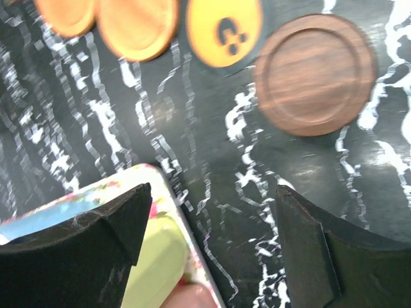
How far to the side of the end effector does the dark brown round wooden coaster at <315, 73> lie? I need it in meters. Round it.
right by 0.08

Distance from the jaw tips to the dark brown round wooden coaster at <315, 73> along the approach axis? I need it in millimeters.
99

